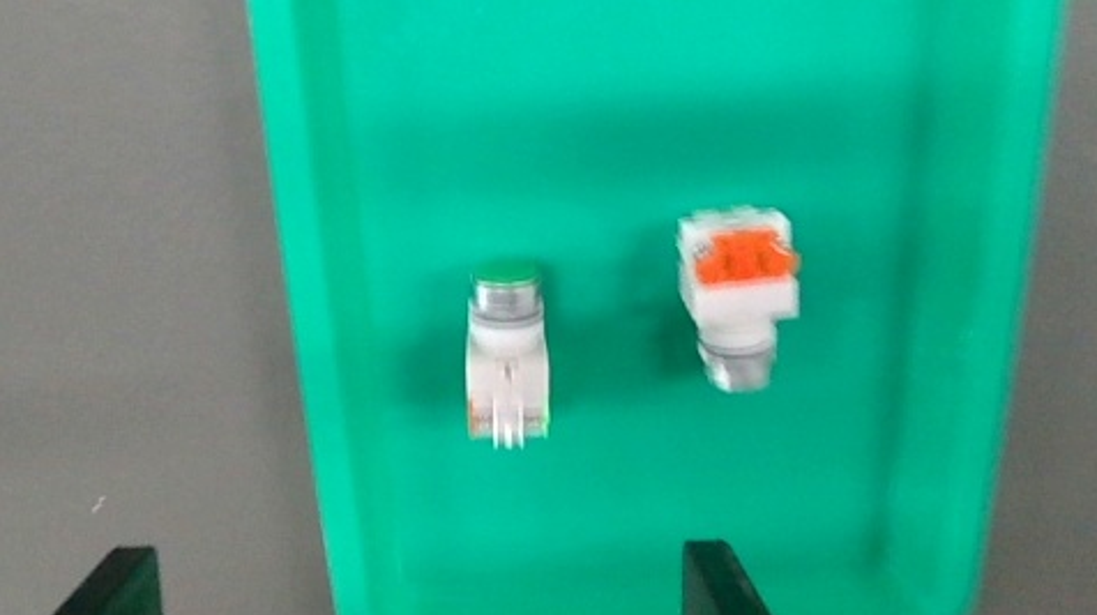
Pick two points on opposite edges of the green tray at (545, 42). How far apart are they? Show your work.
True span ≈ 26.2 cm
Opposite edges: (287, 271), (1034, 220)
Span in pixels = sqrt((1034 - 287)^2 + (271 - 220)^2) = 749 px
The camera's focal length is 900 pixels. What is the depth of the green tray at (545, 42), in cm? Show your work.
Depth = focal length * true span / span in pixels = 900 * 26.2 / 749 = 31.5 cm
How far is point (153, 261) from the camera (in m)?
0.35
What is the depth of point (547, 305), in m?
0.35
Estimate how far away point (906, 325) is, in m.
0.35
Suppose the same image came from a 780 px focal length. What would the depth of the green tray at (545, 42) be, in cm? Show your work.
Depth = focal length * true span / span in pixels = 780 * 26.2 / 749 = 27.3 cm
